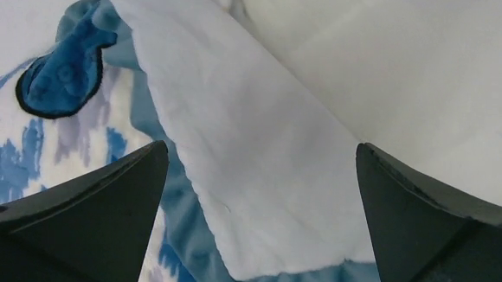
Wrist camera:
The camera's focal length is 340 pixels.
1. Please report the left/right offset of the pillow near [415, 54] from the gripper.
Right 10.8 centimetres
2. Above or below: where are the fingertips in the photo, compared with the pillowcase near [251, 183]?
Above
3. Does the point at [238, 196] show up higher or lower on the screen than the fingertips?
Lower
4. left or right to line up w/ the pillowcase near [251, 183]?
Left
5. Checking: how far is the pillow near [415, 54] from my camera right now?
About 25.2 centimetres
